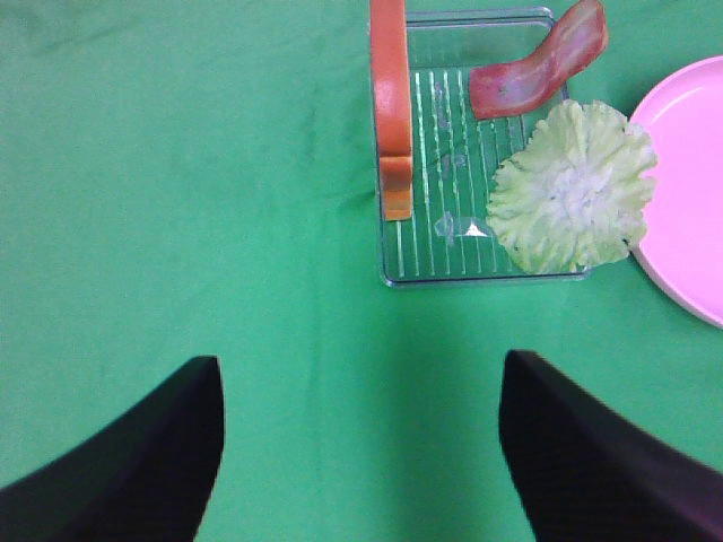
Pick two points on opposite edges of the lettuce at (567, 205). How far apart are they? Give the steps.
Real size ≈ 11.5 cm
Edge pixels: (515, 265), (638, 126)
Apparent size = sqrt((638 - 515)^2 + (265 - 126)^2) = 186 px
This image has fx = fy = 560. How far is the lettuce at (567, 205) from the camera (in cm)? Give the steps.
Distance from the camera = focal length * real size / apparent size = 560 * 11.5 / 186 = 34.6 cm
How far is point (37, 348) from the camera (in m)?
0.382
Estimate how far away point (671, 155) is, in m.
0.406
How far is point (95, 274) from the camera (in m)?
0.395
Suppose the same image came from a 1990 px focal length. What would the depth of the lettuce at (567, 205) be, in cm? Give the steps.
Distance from the camera = focal length * real size / apparent size = 1990 * 11.5 / 186 = 123.0 cm
